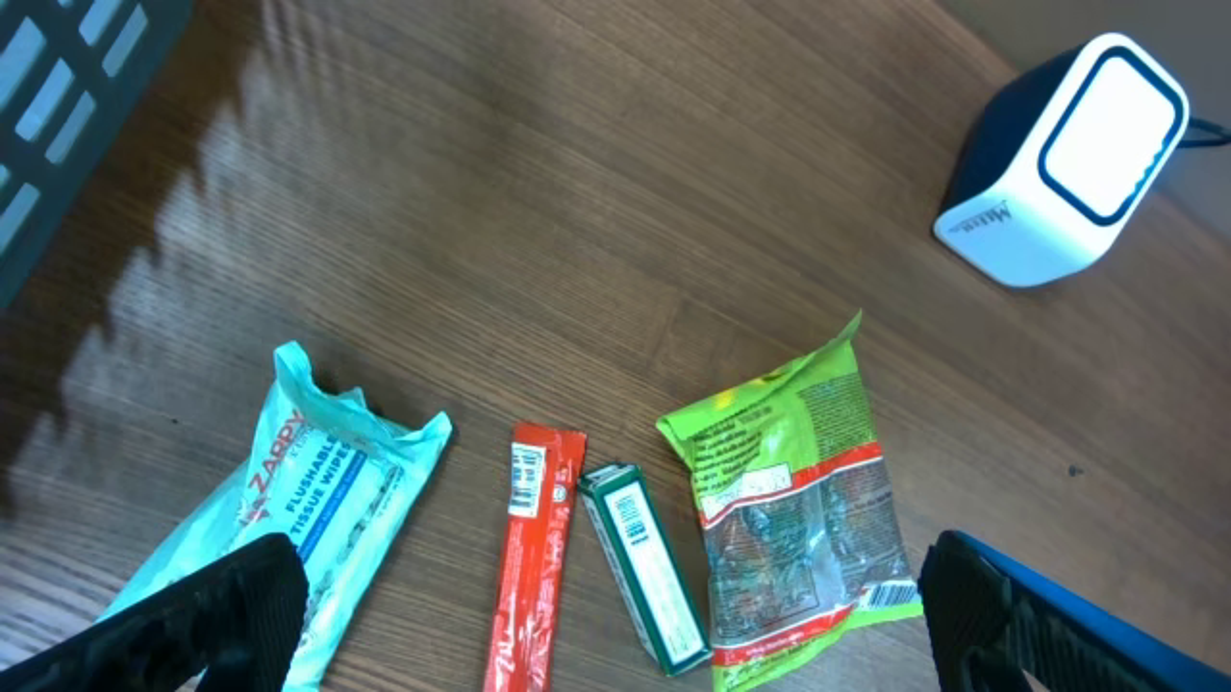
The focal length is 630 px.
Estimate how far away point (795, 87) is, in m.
0.378
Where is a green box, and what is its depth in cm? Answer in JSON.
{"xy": [622, 512], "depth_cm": 27.8}
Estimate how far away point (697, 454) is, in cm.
29.5
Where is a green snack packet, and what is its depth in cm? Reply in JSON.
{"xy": [776, 444], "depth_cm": 30.3}
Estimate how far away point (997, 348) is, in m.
0.412
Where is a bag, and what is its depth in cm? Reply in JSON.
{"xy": [327, 483], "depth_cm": 24.2}
